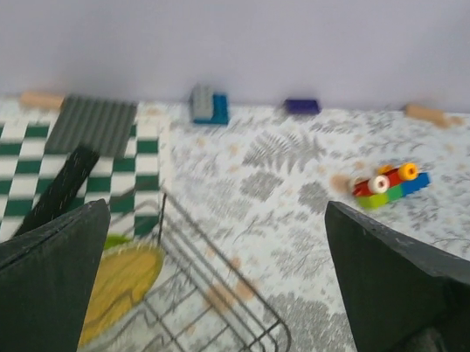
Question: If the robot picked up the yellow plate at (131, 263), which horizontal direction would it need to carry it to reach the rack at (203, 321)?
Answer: right

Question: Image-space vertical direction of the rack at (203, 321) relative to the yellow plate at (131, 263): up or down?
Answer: down

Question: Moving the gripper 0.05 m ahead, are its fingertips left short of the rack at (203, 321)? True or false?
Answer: true

